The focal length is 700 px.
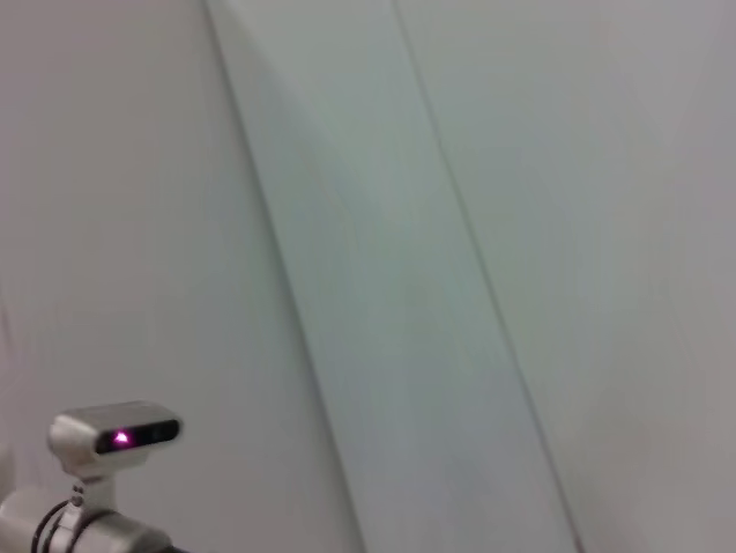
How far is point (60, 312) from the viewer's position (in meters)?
0.721

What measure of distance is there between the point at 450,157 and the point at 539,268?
124mm

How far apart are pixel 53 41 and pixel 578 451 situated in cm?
70.8

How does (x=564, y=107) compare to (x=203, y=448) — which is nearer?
(x=564, y=107)

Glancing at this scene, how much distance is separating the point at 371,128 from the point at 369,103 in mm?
23

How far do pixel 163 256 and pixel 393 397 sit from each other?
0.307m

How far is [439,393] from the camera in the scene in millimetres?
635

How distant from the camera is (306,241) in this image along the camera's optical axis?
0.802 meters

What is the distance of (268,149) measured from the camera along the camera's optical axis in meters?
0.845

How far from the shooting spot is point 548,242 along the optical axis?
1.639 feet

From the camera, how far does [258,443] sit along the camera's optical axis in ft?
2.562

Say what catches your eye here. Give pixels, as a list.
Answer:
- pink light (119, 436)

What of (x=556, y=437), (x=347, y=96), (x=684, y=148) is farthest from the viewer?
(x=347, y=96)

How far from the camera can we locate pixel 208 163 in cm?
85.4

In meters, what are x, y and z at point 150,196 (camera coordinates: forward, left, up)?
(0.805, 0.248, 0.092)

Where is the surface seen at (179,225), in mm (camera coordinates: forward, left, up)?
(811, 217, 59)

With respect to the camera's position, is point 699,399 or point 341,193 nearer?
point 699,399

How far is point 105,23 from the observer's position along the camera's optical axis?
84.3cm
